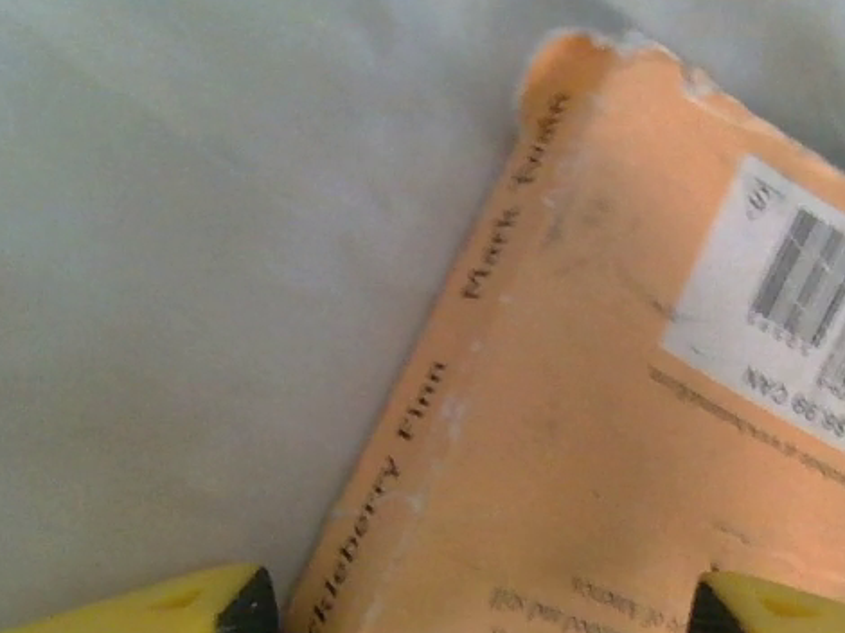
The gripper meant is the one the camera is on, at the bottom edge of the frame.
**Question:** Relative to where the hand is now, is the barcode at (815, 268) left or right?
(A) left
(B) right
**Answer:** B

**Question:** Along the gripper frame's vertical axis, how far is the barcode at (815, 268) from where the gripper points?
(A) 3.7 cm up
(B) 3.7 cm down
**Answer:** A

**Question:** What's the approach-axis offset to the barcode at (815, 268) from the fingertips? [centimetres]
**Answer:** 2.8 cm.

